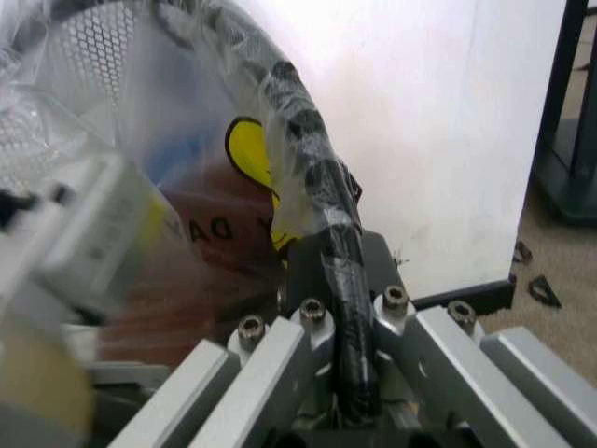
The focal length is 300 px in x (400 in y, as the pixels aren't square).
Q: So how far away from us is point (493, 212) in this picture? Give it in mm.
A: Looks like 493 mm.
Q: What's the depth of point (560, 304) in this frame? Give it in mm.
A: Approximately 552 mm.
Q: How far away from the viewer does point (335, 135) sit? Give it in mm.
A: Depth: 423 mm.
Q: distance camera point (393, 99)
Give it in mm.
A: It's 411 mm away.
Q: From where this photo was taken, how far away is point (517, 212)? Give it in mm.
A: Depth: 497 mm.
